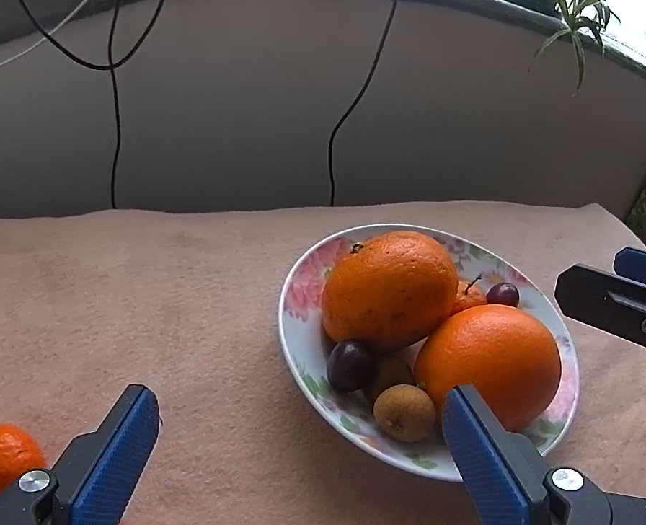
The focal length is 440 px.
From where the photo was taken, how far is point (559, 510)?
65 mm

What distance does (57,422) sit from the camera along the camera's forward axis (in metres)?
0.180

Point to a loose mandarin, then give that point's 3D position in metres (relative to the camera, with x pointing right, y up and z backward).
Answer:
(3,456), at (-0.127, -0.078, -0.131)

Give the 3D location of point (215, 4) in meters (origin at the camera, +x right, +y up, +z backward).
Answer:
(-0.094, 0.236, -0.347)

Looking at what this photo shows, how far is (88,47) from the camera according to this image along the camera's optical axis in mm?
331

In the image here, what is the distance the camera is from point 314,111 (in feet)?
1.459

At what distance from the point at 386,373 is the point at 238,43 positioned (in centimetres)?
32.9

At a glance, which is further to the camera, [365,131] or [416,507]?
[365,131]

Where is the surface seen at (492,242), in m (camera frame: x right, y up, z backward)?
(0.146, 0.017, -0.363)

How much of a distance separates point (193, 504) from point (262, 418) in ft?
0.184

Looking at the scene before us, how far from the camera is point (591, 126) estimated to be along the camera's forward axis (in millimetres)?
580

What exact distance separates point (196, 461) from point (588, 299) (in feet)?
0.575

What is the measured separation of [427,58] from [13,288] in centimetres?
44.8

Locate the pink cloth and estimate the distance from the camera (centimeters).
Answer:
[202, 312], 25.1 centimeters

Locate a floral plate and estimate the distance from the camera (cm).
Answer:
[299,290], 24.1 cm

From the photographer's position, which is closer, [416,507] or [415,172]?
[416,507]

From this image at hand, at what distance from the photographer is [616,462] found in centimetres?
20.7

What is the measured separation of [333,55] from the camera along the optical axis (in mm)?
412

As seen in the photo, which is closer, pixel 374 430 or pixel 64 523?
pixel 64 523

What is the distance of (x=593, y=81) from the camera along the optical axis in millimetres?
524
